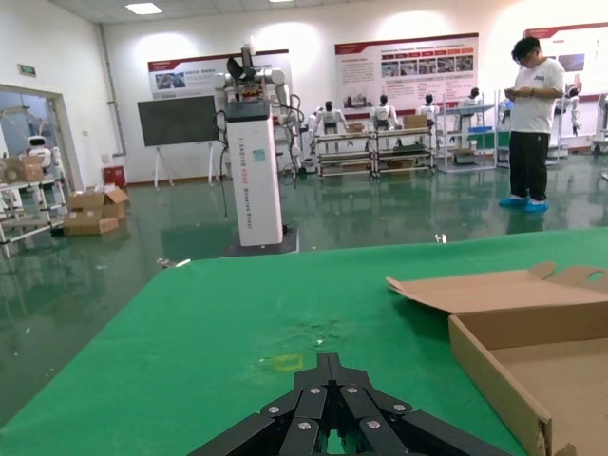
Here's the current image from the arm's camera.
- Camera-to-pixel 115,426 range? In m, please.
= 0.42
- Give the depth of pixel 198,113 relative to the camera. In m, please.
= 6.50
- Determine the additional camera distance of pixel 360,178 over pixel 450,340. In m, please.
= 5.24
- Tell me whether pixel 430,253 is closer to the camera than pixel 317,172. Yes or no?
= Yes.
- Depth of pixel 422,158 from the viewer? In m, please.
= 6.15
- How far apart, point to point, are pixel 430,253 and pixel 115,426? In m, please.
= 0.71
